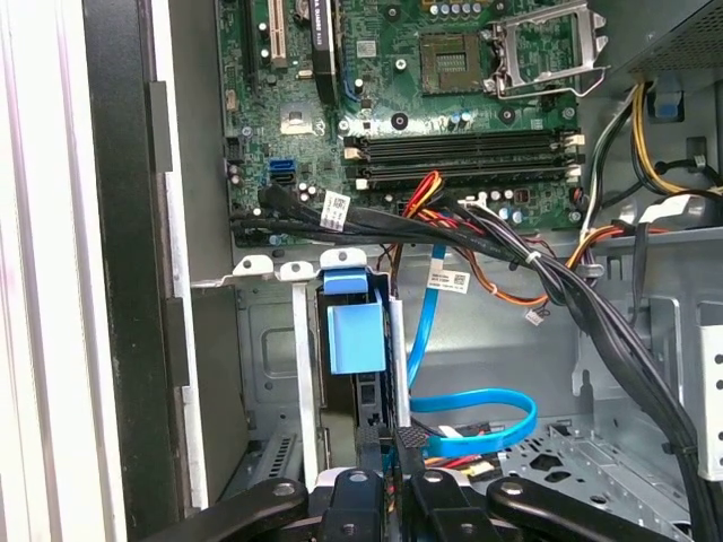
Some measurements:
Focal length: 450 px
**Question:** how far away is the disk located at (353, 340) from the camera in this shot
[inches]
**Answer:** 7 in

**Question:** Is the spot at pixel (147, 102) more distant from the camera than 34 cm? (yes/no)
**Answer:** no

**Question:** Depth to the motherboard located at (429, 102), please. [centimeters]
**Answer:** 31 cm

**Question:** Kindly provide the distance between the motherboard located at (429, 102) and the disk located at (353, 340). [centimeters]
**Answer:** 21 cm

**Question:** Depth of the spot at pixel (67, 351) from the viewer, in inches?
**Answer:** 13 in

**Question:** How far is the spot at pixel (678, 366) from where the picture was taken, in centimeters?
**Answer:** 23 cm

